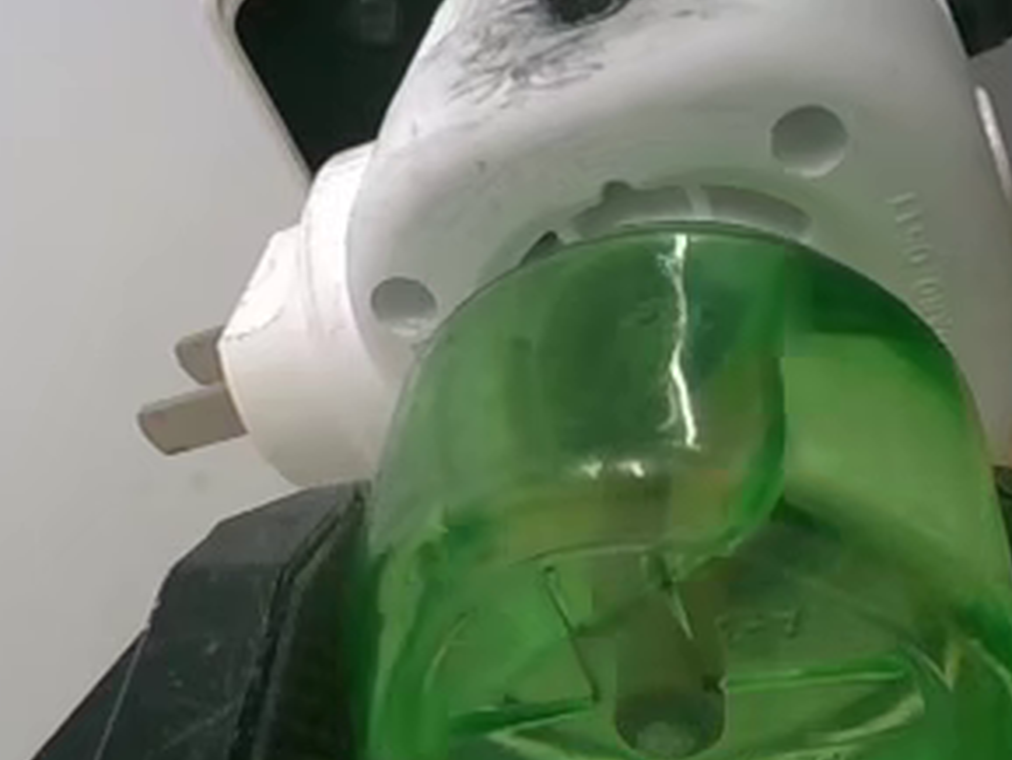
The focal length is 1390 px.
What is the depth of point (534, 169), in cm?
10.4
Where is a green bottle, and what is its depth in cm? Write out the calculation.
Location: (688, 649)
Endpoints: (362, 574), (1010, 574)
Size in the image = 1010 − 362 = 648 px
True size ≈ 3.8 cm
Distance = focal length × true size / size in the image = 1390 × 3.8 / 648 = 8.2 cm
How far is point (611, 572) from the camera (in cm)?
8.0
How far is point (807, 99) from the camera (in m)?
0.10
